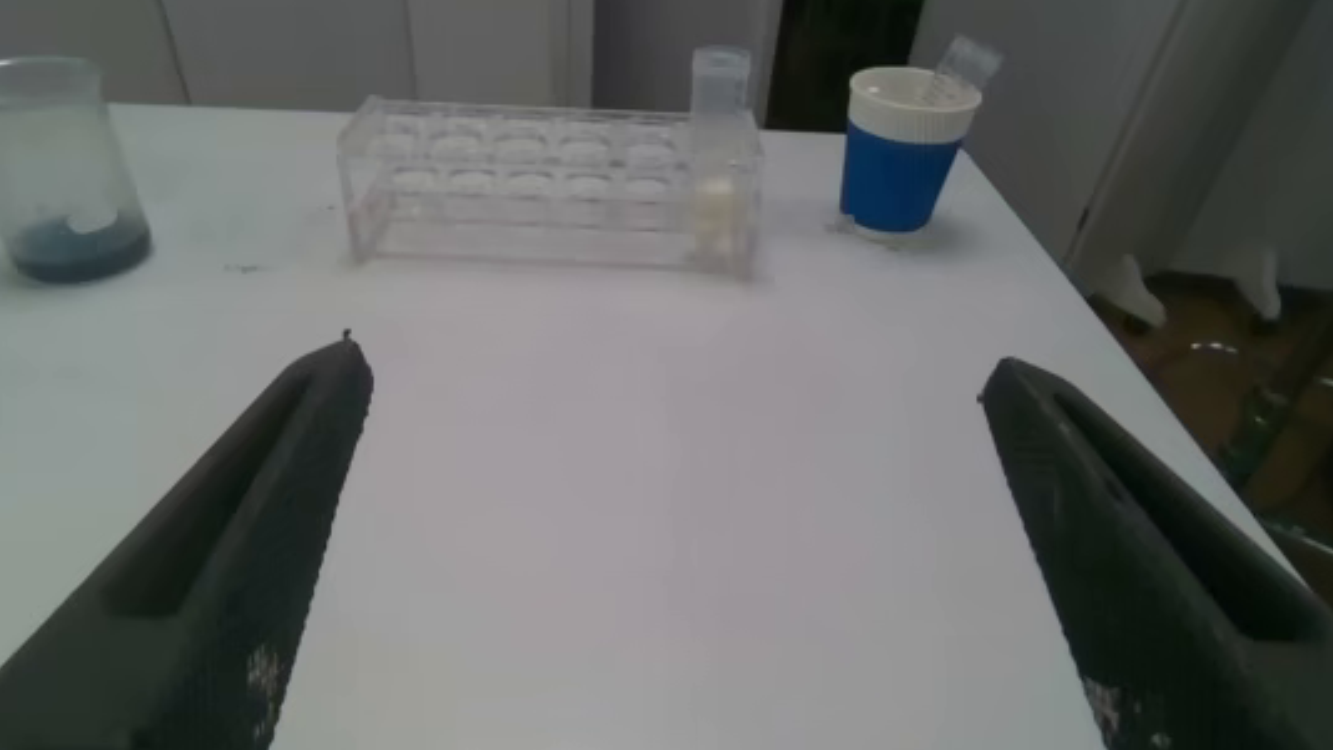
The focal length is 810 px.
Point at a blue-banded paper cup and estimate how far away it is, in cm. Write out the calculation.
Location: (905, 133)
Endpoints: (903, 232), (917, 69)
Apparent size = √((917 - 903)² + (232 - 69)²) = 164 px
True size ≈ 10.2 cm
Depth = focal length × true size / apparent size = 810 × 10.2 / 164 = 50.4 cm
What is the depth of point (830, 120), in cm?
237.3
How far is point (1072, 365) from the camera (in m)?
0.423
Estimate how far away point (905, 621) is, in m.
0.295
